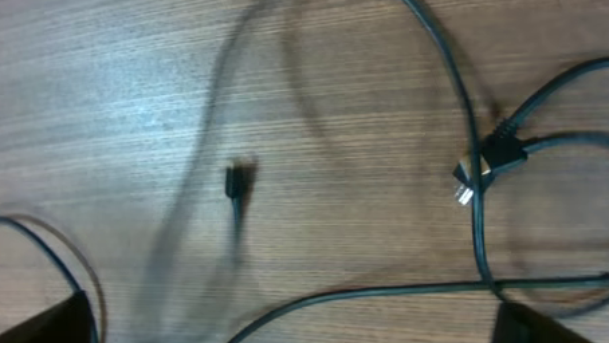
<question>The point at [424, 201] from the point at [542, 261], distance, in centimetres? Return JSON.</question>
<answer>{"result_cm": 7.5}</answer>
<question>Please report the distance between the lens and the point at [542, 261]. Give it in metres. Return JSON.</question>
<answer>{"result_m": 0.255}</answer>
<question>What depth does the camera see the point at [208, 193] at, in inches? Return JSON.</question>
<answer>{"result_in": 11.8}</answer>
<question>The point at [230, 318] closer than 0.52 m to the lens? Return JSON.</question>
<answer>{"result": true}</answer>
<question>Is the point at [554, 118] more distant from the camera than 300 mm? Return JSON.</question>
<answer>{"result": false}</answer>
